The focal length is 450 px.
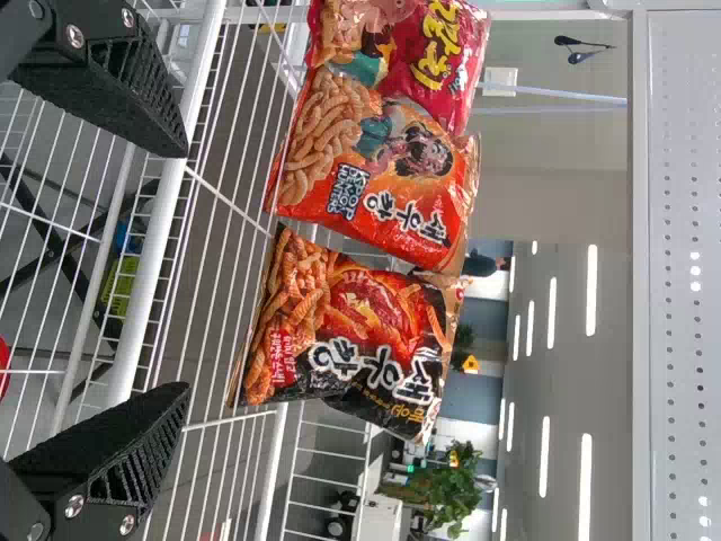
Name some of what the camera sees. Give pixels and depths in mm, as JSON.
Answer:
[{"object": "pink bag", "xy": [423, 46], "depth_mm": 454}, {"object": "black-and-orange snack bag", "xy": [355, 338], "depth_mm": 413}, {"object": "orange bag", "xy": [376, 169], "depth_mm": 433}]

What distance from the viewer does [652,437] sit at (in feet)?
1.313

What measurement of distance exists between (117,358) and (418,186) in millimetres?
304

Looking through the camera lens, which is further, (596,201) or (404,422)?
(596,201)

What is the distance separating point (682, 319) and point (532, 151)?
1.269 metres

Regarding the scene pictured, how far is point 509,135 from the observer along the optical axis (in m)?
1.599

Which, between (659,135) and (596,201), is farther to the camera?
(596,201)

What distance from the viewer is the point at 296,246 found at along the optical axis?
42.2 cm

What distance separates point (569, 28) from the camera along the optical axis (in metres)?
1.651

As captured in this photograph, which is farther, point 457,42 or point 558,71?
point 558,71

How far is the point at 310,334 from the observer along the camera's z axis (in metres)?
0.404

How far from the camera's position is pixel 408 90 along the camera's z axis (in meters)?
0.472

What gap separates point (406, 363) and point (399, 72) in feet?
0.997

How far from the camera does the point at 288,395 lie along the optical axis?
40.2 cm

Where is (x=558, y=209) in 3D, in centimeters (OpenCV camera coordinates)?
(80.2, -24.5, 184.4)

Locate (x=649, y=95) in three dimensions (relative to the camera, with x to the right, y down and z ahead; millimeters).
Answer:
(309, -188, 479)

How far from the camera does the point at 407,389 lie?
41.5 cm

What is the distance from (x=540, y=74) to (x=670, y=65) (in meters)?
1.291
